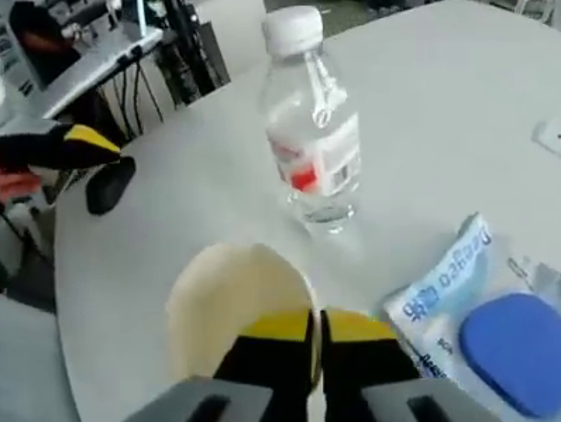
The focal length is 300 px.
### To get the white power strip to the horizontal middle of the wrist-camera image, which way does it need to be moved sideways?
left

### Pretend the robot grabs the round beige cup and brings it to the white power strip. Does the gripper carry it left or right in the frame?
right

### If the white power strip were pushed to the round beige cup, would it move closer to the viewer or farther from the viewer?
closer

